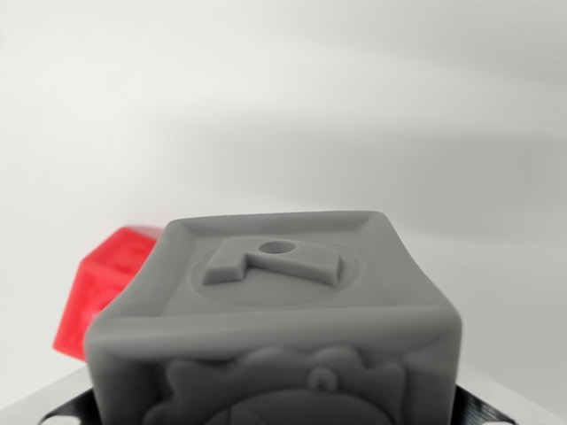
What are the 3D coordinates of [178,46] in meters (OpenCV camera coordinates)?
(-0.059, -0.089, 0.239)

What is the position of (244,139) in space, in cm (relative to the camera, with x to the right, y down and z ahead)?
(-2.6, -4.2, 25.2)

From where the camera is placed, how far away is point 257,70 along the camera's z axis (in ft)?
0.79

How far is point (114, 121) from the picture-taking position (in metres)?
0.25

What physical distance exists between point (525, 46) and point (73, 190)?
0.26 m

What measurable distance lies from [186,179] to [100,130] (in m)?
0.05

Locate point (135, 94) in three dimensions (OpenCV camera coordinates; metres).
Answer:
(-0.084, -0.065, 0.246)

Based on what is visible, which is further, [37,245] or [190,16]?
[37,245]

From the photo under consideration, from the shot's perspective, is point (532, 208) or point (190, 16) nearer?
point (190, 16)

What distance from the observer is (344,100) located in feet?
0.81

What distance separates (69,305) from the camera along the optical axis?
22.7 cm

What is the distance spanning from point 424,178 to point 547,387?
16.7cm

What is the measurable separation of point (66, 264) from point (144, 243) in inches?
2.19

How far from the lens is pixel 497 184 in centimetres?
25.8

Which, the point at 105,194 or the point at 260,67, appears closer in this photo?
the point at 260,67

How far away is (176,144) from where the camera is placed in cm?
25.4

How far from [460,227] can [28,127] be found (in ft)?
0.83

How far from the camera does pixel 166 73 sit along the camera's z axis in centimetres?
24.3

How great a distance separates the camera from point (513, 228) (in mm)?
265

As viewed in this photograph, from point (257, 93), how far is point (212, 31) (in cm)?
3.9

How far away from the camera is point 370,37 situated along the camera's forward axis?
23.7cm
